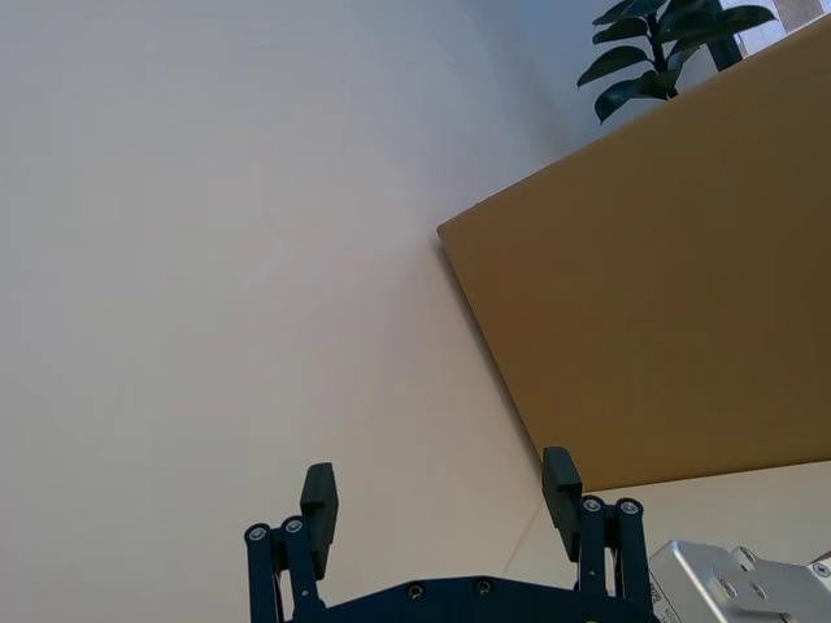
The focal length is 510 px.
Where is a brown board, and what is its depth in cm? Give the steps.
Position in the image: (664, 299)
Endpoints: (631, 123), (791, 464)
Apparent span = √((791 − 631)² + (464 − 123)²) = 377 px
Real span ≈ 51.9 cm
Distance = focal length × real span ÷ apparent span = 510 × 51.9 ÷ 377 = 70.2 cm
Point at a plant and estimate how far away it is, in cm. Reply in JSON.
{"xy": [664, 39], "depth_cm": 151.0}
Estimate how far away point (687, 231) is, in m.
0.694
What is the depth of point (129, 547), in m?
0.401
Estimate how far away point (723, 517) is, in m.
0.691
